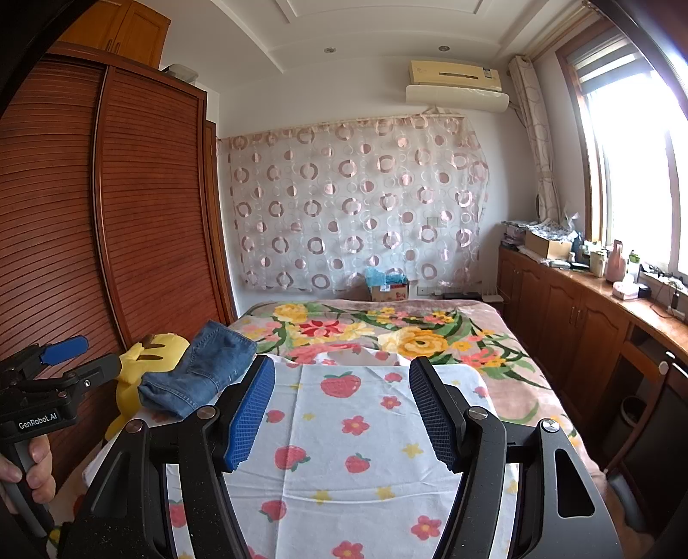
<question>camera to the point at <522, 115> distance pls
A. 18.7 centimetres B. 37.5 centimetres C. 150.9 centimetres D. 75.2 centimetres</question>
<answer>C. 150.9 centimetres</answer>
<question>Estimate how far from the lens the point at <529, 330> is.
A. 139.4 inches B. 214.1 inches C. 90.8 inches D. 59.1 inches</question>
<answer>D. 59.1 inches</answer>
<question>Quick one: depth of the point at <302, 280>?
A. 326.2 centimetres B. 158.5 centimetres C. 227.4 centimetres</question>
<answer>C. 227.4 centimetres</answer>
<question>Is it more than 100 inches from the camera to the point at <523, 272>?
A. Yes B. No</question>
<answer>B. No</answer>
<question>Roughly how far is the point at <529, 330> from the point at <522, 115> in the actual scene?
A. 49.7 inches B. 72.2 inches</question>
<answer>B. 72.2 inches</answer>
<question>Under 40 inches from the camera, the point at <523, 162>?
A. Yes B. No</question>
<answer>B. No</answer>
